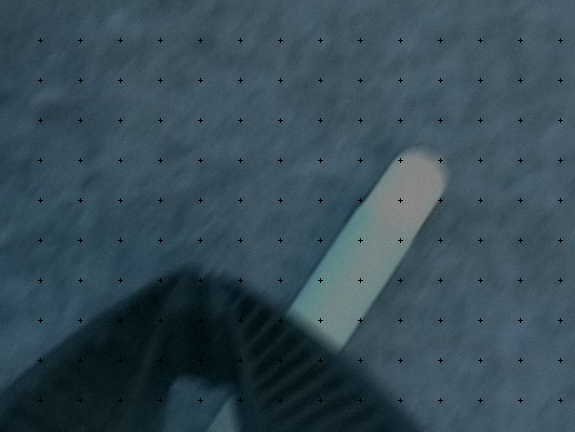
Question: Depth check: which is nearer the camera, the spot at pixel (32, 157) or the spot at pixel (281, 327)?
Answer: the spot at pixel (281, 327)

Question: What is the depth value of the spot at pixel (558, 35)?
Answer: about 141mm

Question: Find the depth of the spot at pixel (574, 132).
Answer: about 139mm

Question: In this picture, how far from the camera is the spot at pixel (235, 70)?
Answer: about 140mm

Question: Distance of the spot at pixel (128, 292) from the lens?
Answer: about 138mm

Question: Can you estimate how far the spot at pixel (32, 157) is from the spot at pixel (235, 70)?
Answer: about 46mm

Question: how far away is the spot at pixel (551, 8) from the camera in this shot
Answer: about 141mm

